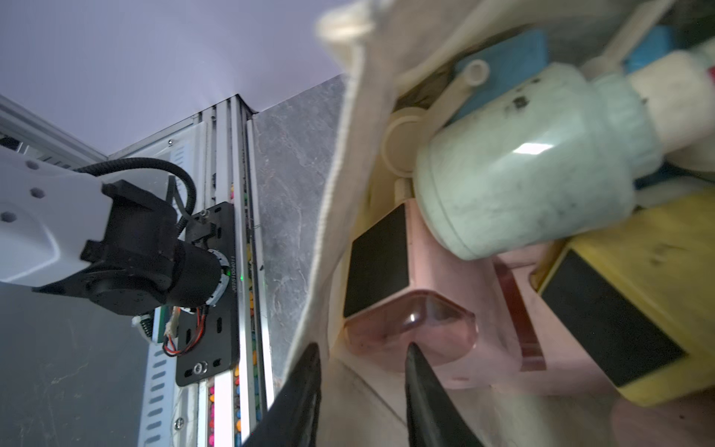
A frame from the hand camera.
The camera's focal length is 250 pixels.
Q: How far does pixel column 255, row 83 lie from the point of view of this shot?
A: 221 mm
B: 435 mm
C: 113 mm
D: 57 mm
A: B
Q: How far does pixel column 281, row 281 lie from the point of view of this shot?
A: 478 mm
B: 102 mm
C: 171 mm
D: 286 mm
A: D
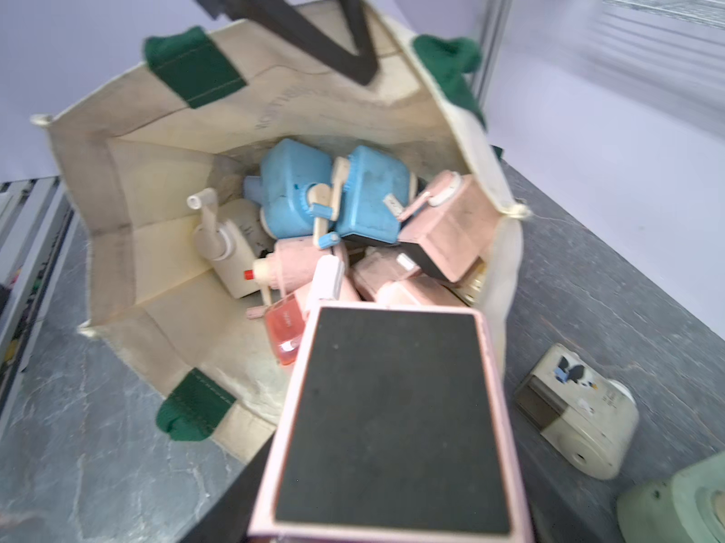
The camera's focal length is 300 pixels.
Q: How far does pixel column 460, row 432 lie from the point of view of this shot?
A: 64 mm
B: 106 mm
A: A
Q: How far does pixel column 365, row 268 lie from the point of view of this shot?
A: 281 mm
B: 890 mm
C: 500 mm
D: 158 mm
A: A
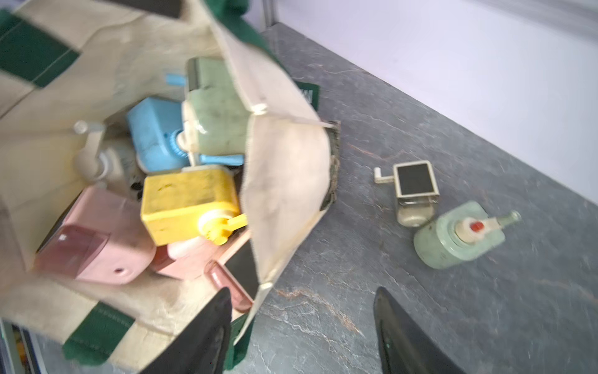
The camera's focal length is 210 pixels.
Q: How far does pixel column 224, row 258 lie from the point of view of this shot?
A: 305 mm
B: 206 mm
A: B
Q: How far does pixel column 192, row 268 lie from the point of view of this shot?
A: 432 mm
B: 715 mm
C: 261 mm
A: C
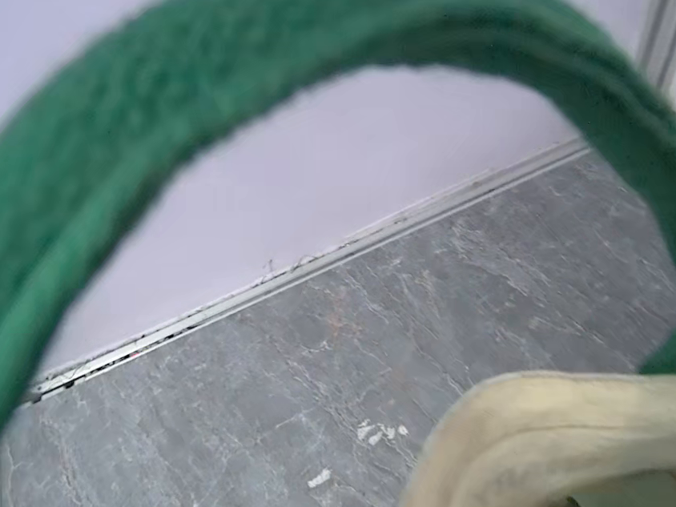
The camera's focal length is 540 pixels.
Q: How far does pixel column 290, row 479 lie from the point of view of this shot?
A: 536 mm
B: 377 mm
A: B
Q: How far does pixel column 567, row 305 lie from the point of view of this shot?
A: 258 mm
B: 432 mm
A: B
